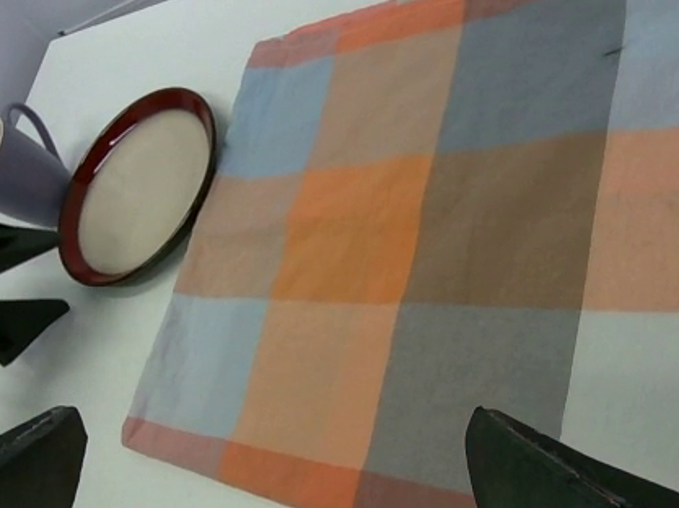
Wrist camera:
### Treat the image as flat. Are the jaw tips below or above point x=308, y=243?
In the image, the jaw tips are below point x=308, y=243.

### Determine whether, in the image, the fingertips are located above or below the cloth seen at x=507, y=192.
The fingertips appear below the cloth seen at x=507, y=192 in the image.

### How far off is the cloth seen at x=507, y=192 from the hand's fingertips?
It's 285 millimeters.

